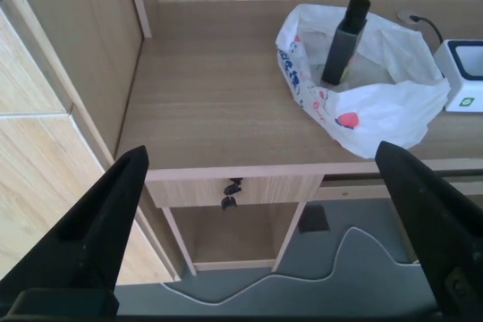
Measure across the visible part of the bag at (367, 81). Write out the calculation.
Actual size: about 28.6 cm
Edge pixels: (282, 25), (430, 122)
Size in pixels = sqrt((430 - 282)^2 + (122 - 25)^2) = 177 px
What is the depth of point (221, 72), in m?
0.550
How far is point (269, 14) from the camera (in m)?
0.668
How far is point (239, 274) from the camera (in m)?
1.019
